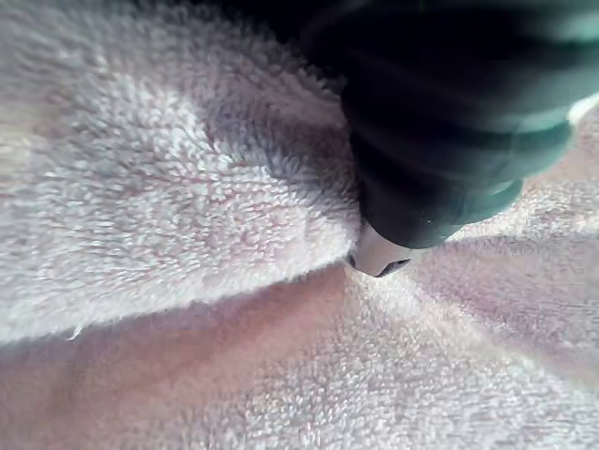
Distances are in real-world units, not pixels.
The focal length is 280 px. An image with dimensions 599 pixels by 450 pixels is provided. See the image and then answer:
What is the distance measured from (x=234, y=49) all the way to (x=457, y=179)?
2.33 inches

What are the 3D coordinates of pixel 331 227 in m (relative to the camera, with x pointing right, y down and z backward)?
(0.006, -0.001, -0.074)

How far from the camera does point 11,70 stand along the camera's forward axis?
5.5 cm

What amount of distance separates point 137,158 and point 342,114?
2.05 inches

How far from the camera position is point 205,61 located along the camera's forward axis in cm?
6.4

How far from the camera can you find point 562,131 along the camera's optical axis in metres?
0.063

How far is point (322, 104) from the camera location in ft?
0.242

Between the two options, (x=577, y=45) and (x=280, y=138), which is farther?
(x=280, y=138)

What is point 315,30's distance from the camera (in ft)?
0.212

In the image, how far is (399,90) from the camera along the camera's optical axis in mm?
62

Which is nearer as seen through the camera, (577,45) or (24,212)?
(577,45)

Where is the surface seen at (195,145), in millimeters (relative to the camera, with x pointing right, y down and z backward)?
(-27, -21, -68)

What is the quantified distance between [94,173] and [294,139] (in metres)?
0.049

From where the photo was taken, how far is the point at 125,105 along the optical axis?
2.40 inches

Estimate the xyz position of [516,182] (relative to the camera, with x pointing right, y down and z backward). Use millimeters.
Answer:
(54, -13, -74)

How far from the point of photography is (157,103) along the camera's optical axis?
62mm

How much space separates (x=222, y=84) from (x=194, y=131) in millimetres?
13

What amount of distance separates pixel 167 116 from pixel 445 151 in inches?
2.43

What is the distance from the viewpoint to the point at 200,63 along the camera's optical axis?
6.4 cm

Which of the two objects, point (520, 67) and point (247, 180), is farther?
point (247, 180)
